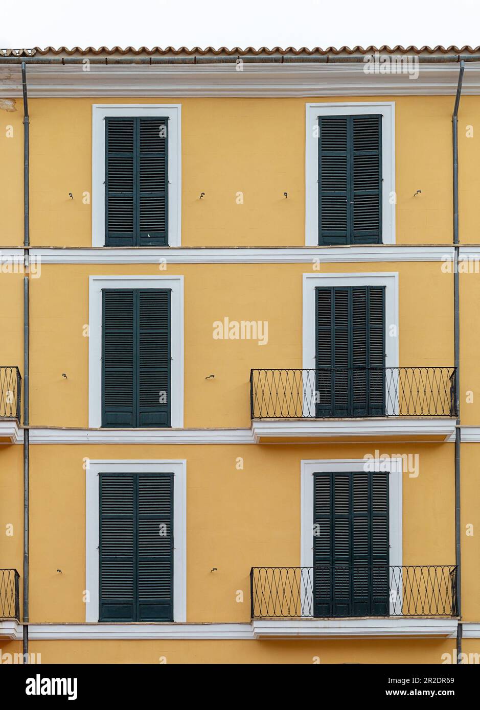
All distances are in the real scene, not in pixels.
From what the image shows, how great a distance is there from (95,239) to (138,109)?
2334 millimetres

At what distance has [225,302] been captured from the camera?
2264cm

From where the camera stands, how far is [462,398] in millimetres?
22453

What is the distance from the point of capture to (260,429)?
21.8m

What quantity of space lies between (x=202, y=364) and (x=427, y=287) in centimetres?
391

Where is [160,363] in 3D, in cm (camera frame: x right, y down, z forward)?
(-131, 15, 2253)

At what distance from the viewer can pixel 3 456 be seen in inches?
876

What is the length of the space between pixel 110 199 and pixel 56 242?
115 cm

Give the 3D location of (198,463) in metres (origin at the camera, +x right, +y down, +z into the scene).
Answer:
(-0.67, 1.76, 22.28)

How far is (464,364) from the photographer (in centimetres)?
2252

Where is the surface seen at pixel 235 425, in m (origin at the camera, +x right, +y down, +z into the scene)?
(-0.07, 1.14, 22.38)

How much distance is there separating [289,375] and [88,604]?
4.89m

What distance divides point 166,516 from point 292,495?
2053mm

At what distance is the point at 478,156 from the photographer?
2297 centimetres

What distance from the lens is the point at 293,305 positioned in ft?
74.2

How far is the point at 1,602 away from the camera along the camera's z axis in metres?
21.8

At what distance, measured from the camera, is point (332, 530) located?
2208cm

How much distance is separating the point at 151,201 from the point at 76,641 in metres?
7.28
